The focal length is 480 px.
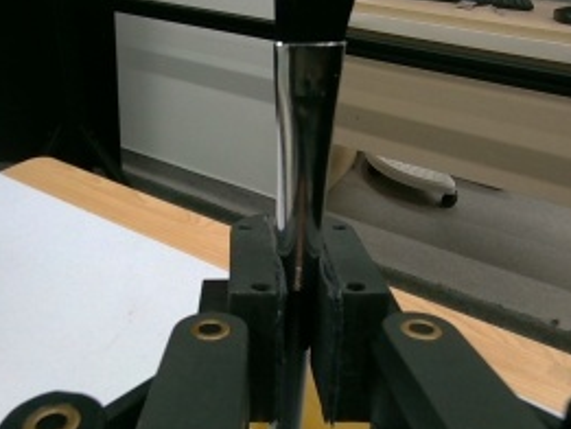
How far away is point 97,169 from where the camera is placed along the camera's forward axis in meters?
1.67

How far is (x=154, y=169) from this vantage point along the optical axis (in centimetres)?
188.8

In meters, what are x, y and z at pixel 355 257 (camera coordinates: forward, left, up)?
(0.090, -0.013, -0.008)

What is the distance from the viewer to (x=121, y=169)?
1702 millimetres

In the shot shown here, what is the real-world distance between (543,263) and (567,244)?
0.20 m

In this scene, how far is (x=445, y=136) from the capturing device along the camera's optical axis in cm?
137.5

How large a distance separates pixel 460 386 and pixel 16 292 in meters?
0.44

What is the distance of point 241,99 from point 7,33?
28.44 inches

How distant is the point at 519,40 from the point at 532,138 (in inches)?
11.38

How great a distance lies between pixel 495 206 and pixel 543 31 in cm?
92.4

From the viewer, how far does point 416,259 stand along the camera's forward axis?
1.59 m

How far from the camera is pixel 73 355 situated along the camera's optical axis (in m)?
0.35

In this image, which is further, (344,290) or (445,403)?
(344,290)

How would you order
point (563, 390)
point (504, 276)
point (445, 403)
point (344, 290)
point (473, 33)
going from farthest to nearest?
1. point (504, 276)
2. point (473, 33)
3. point (563, 390)
4. point (344, 290)
5. point (445, 403)

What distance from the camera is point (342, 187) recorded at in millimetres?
1966

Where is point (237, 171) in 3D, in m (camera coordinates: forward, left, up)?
(1.725, 0.177, 0.154)

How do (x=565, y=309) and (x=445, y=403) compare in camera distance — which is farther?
(x=565, y=309)

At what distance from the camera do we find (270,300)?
0.255 ft

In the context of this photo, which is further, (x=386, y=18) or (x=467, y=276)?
(x=467, y=276)

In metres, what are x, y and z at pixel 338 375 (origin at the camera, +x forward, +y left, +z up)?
(0.080, -0.009, -0.027)

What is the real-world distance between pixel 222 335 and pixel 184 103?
67.72 inches

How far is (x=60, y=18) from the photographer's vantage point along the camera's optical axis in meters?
1.38

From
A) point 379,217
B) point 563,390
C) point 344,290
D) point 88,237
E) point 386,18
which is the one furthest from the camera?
point 379,217
